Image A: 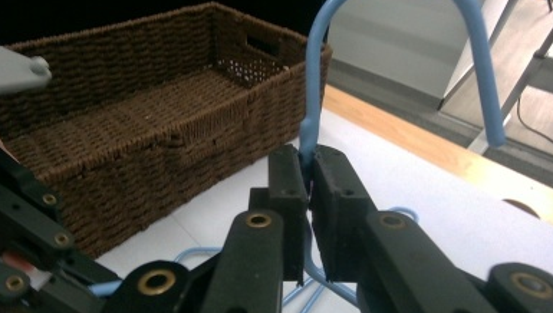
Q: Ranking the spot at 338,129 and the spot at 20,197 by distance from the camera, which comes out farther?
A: The spot at 338,129.
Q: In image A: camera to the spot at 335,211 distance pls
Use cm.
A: Approximately 7.6 cm.
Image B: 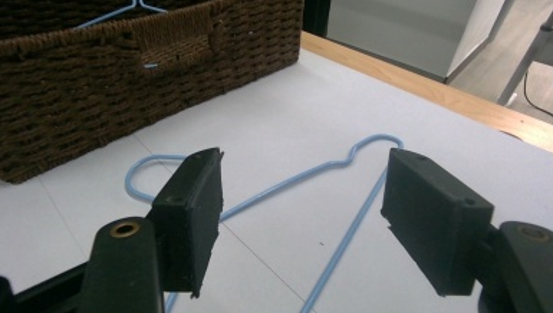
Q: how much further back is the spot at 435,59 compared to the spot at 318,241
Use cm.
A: Approximately 137.1 cm.
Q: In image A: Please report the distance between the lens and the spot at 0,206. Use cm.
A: Approximately 13.8 cm.
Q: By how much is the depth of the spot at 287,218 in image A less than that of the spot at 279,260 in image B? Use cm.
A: 15.2 cm.
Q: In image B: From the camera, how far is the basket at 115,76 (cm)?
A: Approximately 28.8 cm.
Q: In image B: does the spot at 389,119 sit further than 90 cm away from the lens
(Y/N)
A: N.
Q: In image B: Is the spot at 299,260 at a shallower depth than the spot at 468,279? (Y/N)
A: N.
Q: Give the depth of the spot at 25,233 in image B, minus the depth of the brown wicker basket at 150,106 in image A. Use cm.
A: -25.3 cm.
